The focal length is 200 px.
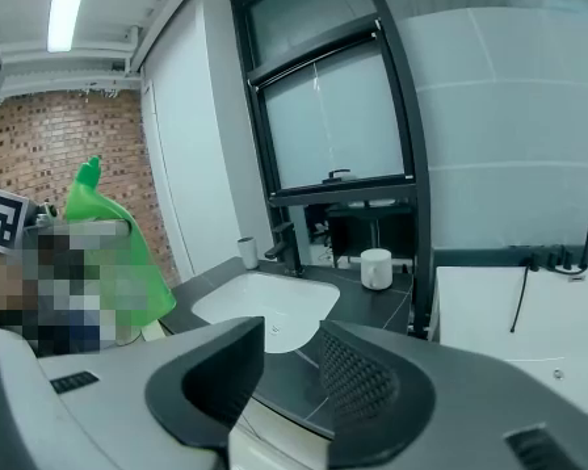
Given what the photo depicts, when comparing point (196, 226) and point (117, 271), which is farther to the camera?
point (196, 226)

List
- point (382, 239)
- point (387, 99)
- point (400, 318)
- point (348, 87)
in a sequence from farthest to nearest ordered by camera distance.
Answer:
1. point (382, 239)
2. point (348, 87)
3. point (387, 99)
4. point (400, 318)

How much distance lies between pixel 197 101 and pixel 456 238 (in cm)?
169.9

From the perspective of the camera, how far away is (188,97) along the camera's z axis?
3.537 feet

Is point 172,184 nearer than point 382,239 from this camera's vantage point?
No

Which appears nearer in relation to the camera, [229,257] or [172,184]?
[229,257]

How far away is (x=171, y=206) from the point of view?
66.52 inches

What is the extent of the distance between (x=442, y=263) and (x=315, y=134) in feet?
3.334

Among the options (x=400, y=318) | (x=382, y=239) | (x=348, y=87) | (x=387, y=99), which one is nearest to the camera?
(x=400, y=318)

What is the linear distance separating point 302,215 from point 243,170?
57.7 centimetres

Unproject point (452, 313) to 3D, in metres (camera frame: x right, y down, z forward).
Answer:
(0.548, 0.278, 0.562)

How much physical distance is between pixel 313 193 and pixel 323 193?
6.8 centimetres

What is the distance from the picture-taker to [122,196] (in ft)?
5.160

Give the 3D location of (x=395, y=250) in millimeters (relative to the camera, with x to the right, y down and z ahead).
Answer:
(593, 93, 1083)

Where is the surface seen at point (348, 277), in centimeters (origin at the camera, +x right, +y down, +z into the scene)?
(17.1, 13.6, 60.9)

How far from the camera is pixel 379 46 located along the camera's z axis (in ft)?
2.226

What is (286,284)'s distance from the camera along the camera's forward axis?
2.200ft

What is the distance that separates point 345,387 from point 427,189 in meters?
0.966

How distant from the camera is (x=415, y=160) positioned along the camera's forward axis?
2.548ft

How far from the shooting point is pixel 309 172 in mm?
1181

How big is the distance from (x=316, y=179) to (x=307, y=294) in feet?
2.578

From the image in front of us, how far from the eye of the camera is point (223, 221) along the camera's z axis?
1224 mm

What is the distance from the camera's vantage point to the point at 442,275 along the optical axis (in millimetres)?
784
